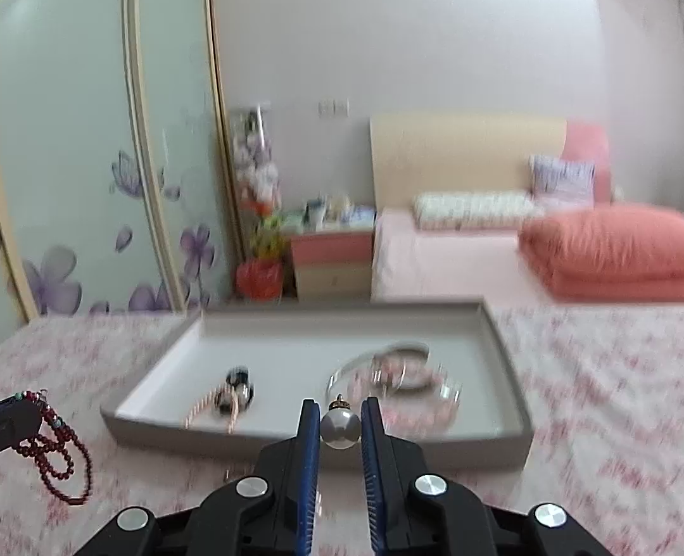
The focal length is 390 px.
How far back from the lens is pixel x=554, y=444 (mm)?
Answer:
around 235 mm
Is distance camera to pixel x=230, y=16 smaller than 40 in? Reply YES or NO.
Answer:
NO
